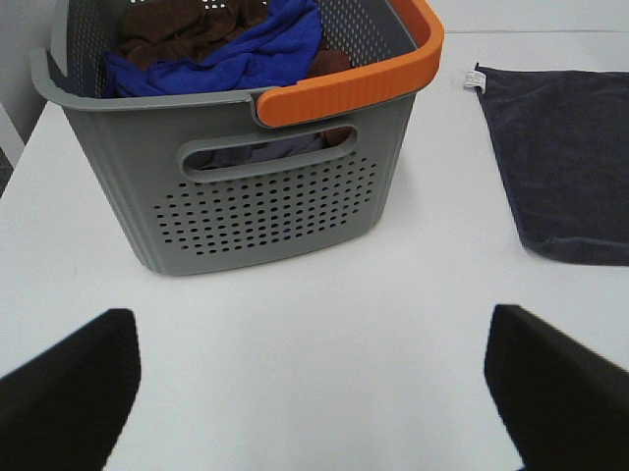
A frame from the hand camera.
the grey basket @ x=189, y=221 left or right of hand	left
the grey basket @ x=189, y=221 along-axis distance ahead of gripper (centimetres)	23
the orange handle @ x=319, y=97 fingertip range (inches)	8
